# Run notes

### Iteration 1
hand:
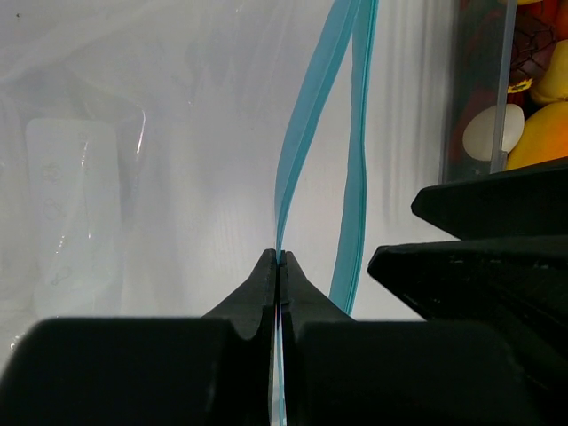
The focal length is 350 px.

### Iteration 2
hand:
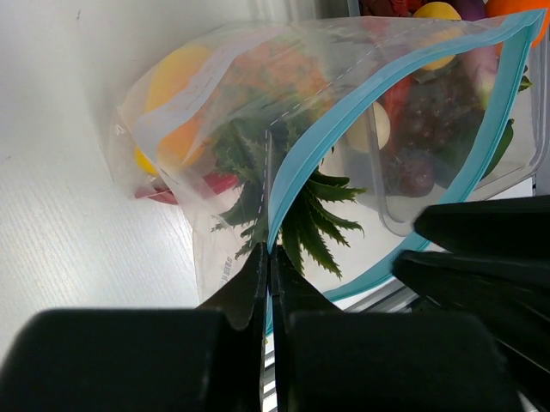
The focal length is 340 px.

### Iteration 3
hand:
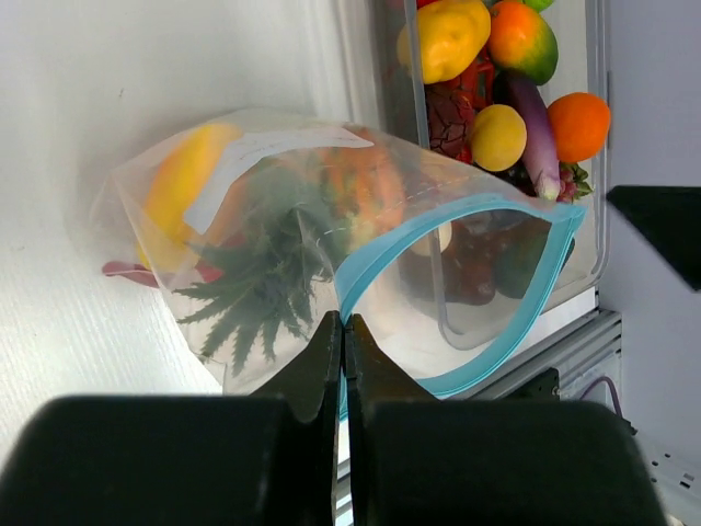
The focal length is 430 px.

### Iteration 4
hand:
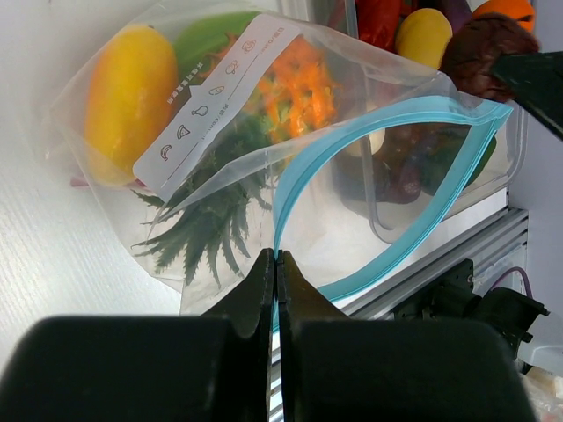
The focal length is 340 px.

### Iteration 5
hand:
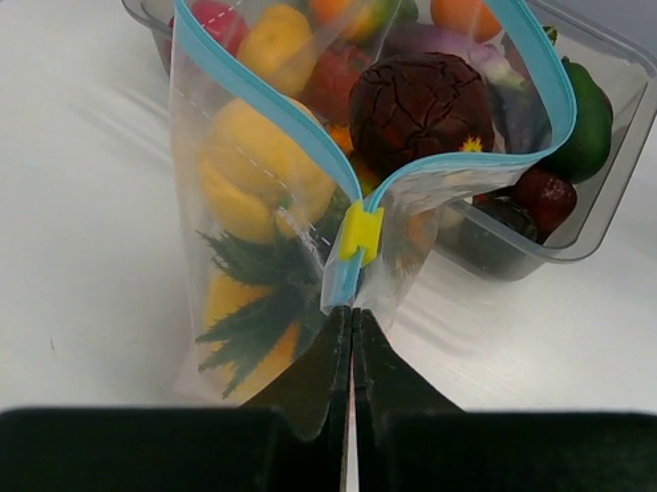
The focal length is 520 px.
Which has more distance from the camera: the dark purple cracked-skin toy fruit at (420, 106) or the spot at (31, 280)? spot at (31, 280)
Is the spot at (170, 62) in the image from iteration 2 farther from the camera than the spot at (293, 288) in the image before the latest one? yes
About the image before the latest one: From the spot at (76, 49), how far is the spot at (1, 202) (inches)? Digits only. 5.2
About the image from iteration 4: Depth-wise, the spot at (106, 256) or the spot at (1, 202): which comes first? spot at (1, 202)
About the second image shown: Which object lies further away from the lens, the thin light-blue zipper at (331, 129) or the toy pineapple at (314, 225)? toy pineapple
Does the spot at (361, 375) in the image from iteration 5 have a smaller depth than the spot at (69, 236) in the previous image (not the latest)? yes
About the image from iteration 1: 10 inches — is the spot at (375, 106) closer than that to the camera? no
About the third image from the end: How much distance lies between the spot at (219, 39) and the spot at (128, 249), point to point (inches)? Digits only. 7.2
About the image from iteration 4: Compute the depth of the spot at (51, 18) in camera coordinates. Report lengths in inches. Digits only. 9.9
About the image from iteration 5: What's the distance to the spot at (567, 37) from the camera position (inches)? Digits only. 20.2
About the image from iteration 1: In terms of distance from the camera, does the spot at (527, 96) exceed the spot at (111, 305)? yes
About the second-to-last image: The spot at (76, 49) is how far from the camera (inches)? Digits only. 10.4
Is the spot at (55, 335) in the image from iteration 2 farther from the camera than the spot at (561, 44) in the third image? no
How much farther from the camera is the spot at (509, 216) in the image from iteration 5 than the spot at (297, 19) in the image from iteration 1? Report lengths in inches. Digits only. 3.5
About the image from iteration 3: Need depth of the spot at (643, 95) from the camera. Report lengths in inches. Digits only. 25.1
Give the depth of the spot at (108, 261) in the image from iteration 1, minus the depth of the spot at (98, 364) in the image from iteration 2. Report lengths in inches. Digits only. 9.9
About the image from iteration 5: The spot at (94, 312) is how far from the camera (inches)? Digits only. 14.5
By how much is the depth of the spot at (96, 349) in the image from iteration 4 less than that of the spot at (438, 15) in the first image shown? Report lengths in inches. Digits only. 13.0
